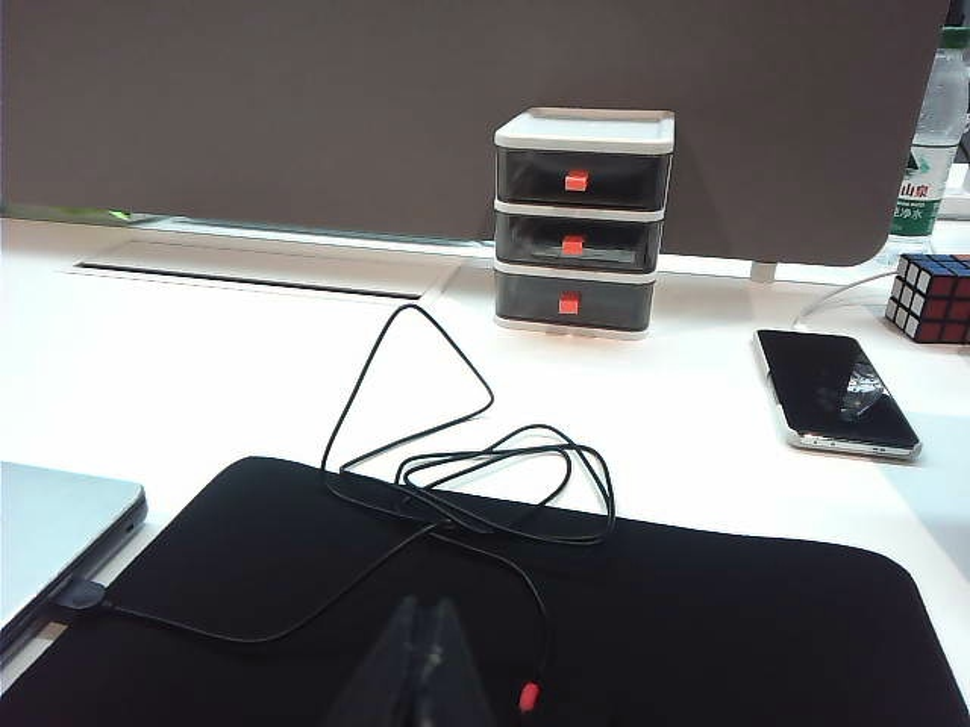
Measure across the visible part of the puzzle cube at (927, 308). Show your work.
Actual size ≈ 7.0 cm
Edges: (927, 255), (927, 341)
Size in the image = 341 − 255 = 86 px
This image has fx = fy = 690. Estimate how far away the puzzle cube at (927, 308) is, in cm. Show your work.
Distance = focal length × actual size ÷ size in the image = 690 × 7.0 ÷ 86 = 56.2 cm
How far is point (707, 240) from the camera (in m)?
0.68
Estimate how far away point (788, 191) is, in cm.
64.0
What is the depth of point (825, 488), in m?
0.39
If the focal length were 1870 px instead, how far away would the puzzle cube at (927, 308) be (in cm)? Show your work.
Distance = focal length × actual size ÷ size in the image = 1870 × 7.0 ÷ 86 = 152.2 cm
